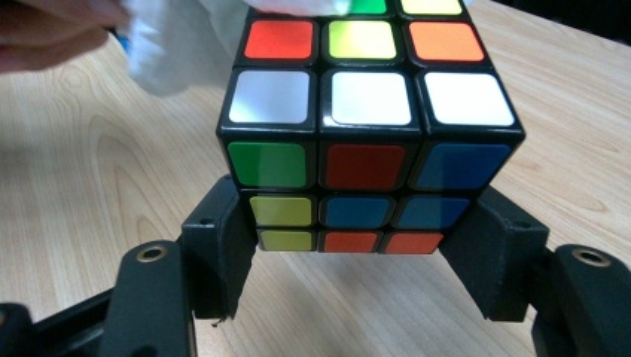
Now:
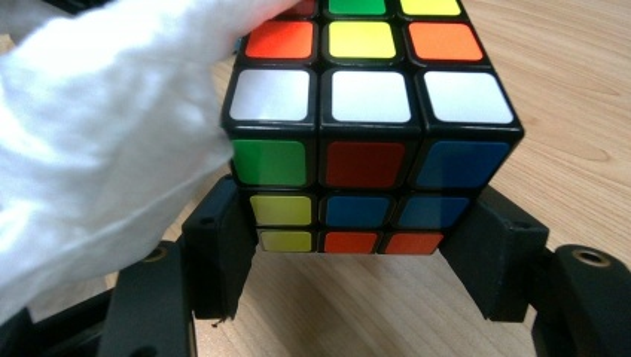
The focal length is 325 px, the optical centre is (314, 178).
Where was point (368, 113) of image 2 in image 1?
moved
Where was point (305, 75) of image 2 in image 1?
moved
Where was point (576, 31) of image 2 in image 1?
[581, 89]
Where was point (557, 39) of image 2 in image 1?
[562, 94]
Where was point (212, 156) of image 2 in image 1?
moved
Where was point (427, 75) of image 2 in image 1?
moved
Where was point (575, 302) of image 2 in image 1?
on the gripper
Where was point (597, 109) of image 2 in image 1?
[596, 162]
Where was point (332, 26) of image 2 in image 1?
moved
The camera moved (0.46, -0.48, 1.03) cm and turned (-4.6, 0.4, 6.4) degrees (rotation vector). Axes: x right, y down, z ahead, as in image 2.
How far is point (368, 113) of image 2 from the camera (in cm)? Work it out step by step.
In image 1: it moved, so can't triangulate
Depth ≈ 5.8 cm
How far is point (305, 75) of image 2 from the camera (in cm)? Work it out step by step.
In image 1: it moved, so can't triangulate
Depth ≈ 6.4 cm
